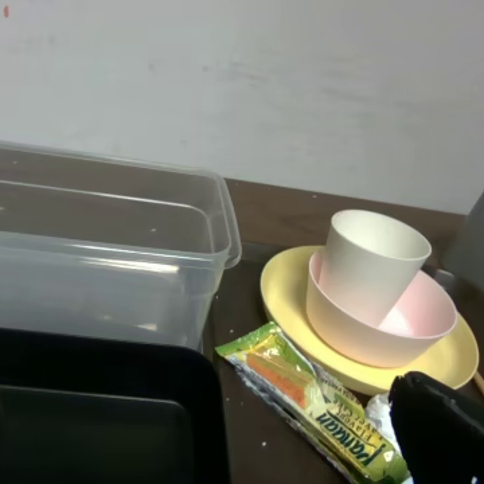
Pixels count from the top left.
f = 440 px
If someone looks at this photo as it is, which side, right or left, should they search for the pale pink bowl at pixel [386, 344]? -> Right.
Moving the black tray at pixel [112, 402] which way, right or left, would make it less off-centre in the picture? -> Right.
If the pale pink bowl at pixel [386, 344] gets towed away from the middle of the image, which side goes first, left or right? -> Right.
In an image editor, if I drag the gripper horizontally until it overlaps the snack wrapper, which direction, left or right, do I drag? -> Right.
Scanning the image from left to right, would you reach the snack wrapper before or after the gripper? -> After.
